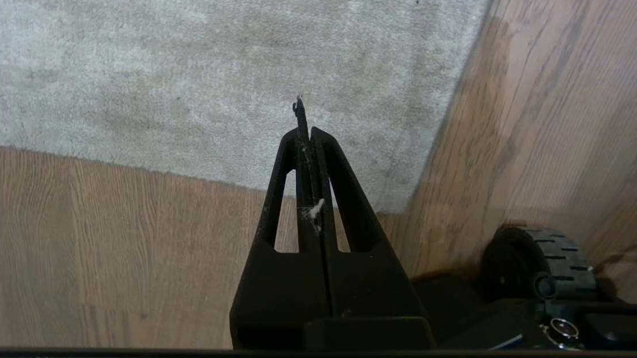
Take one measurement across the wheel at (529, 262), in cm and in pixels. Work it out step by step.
True span: about 13.6 cm
Endpoints: (481, 262), (587, 262)
Apparent span = 587 - 481 = 106 px
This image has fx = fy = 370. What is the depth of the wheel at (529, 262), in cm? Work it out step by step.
Depth = focal length * true span / apparent span = 370 * 13.6 / 106 = 47.5 cm
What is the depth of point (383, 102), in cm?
46.3
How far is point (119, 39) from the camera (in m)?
0.447
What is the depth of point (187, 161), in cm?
50.9
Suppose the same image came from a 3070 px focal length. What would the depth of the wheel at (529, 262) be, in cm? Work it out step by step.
Depth = focal length * true span / apparent span = 3070 * 13.6 / 106 = 393.9 cm
